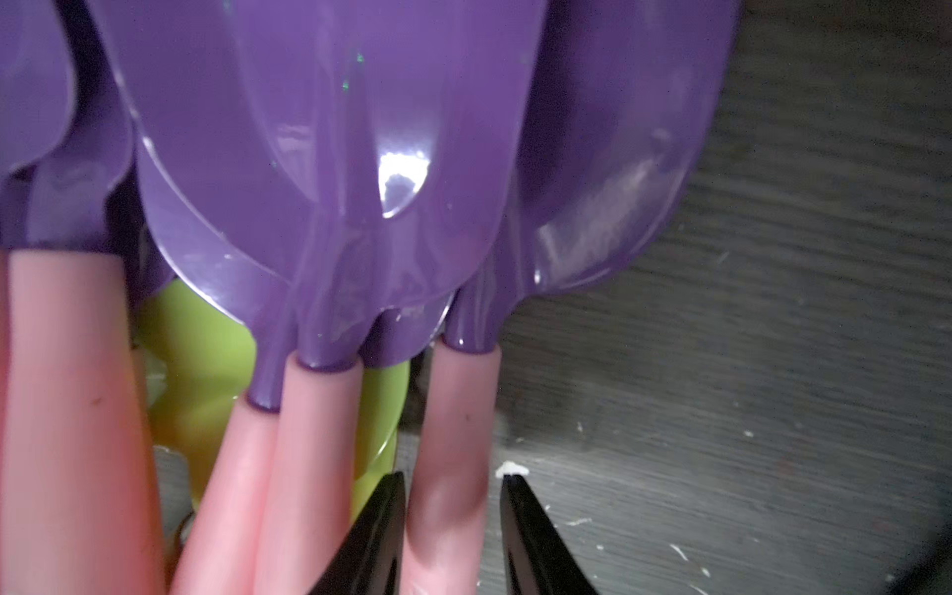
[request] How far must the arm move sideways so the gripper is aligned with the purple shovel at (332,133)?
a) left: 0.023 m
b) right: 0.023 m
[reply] a
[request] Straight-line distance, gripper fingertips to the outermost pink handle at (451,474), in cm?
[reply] 1.9 cm
